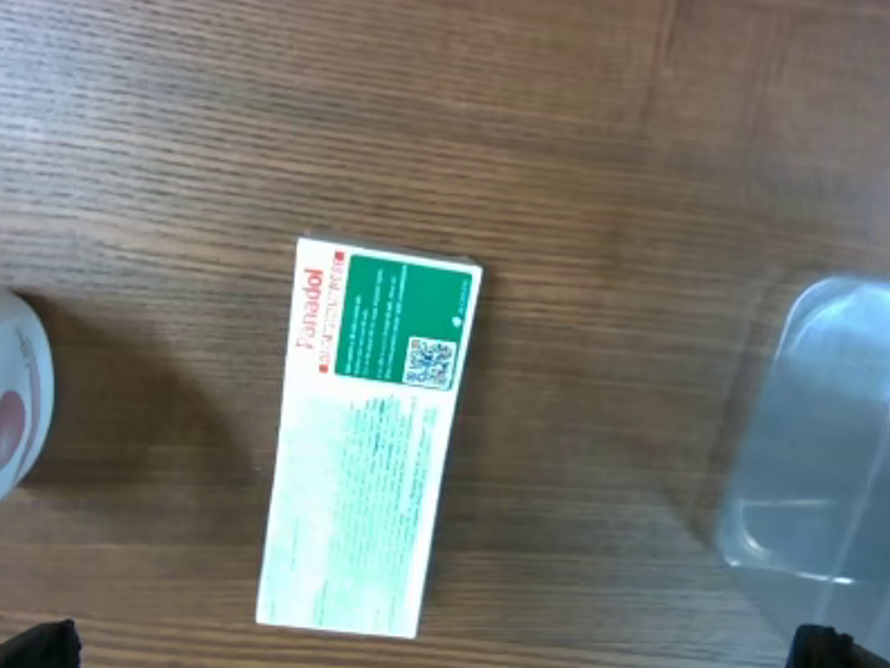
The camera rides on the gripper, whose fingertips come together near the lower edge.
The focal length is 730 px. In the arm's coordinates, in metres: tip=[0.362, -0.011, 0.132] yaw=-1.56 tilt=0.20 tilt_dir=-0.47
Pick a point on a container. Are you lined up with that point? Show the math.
Container: at (877, 538)
Going straight down, the gripper lands at: (396, 407)
Offset right in the picture: about 0.181 m
Offset up in the picture: about -0.064 m
Picture right, in the arm's axes = (cos(yaw), sin(yaw)) = (cos(-1.56), sin(-1.56)) = (0.011, -1.000)
Picture up, in the arm's axes = (-sin(yaw), cos(yaw)) = (1.000, 0.011)
Move = offset right * picture right + offset up * picture up = 0.181 * (0.011, -1.000) + (-0.064) * (1.000, 0.011) = (-0.062, -0.182) m
New position = tip + move = (0.362, -0.011) + (-0.062, -0.182) = (0.300, -0.193) m
Length of the move = sqrt((-0.062)^2 + (-0.182)^2) = 0.192 m
Lined up (within 0.02 m)? 0.192 >= 0.02, so no
